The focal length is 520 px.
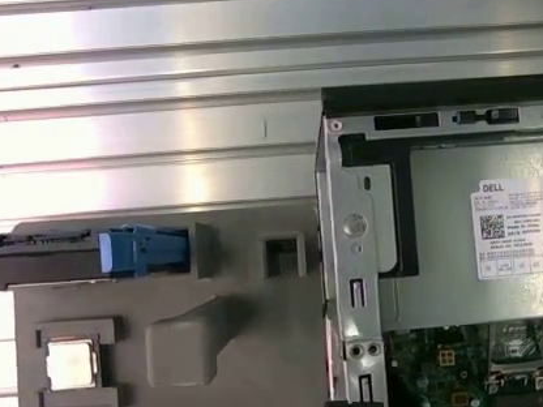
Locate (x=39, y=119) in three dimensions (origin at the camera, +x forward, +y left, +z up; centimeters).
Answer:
(39.9, 16.9, 6.2)

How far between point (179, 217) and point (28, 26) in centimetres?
18.3

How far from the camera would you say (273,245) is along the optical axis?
13.62 inches

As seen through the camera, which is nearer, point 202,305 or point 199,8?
point 202,305

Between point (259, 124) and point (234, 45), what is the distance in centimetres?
6.3

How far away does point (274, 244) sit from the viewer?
0.344m

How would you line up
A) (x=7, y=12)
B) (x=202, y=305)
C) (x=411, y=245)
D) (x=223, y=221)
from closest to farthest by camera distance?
(x=411, y=245), (x=202, y=305), (x=223, y=221), (x=7, y=12)

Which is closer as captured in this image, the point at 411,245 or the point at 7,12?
the point at 411,245

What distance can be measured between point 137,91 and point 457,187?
0.862ft

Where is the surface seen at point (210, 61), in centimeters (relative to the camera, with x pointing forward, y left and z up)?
(39.3, 4.4, 10.4)

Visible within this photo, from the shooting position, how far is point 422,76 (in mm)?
382

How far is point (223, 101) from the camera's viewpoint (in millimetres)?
390

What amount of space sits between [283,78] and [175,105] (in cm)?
8.2

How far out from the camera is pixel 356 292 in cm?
20.3

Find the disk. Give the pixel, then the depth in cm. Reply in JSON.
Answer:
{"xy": [48, 252], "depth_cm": 23.0}

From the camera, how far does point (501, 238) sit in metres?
0.213

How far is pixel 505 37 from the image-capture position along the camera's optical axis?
38.0cm

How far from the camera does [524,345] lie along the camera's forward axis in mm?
340
